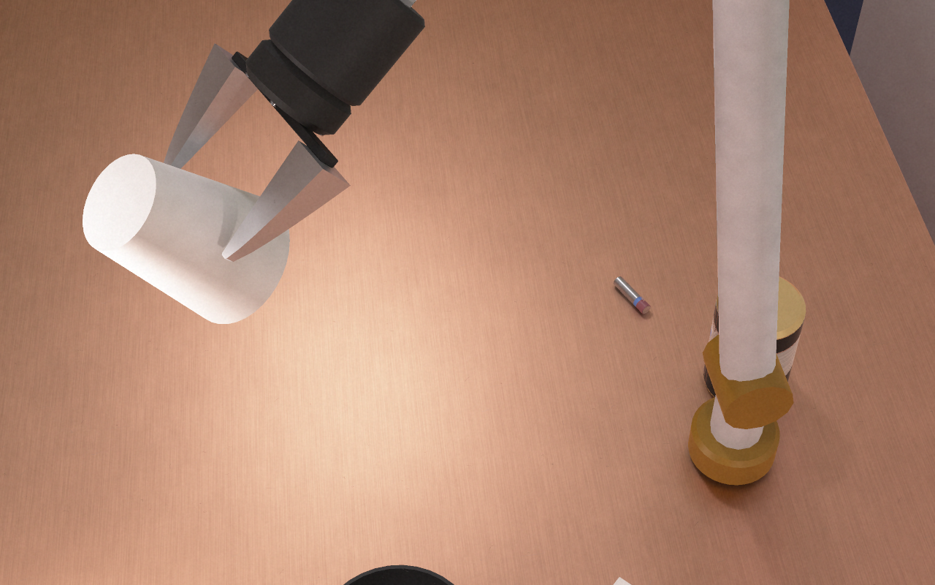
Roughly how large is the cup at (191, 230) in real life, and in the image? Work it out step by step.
Real span ≈ 12.6 cm
Edge pixels: (101, 174), (277, 285)
Span in pixels = √((277 - 101)² + (285 - 174)²) = 208 px
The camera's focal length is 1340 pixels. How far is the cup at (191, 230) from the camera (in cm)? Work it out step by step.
Depth = focal length · real span / span in pixels = 1340 · 12.6 / 208 = 81.2 cm
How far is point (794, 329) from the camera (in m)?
1.108
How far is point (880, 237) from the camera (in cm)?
131.2
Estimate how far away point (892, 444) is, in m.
1.160
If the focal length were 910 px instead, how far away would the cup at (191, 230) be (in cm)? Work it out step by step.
Depth = focal length · real span / span in pixels = 910 · 12.6 / 208 = 55.1 cm
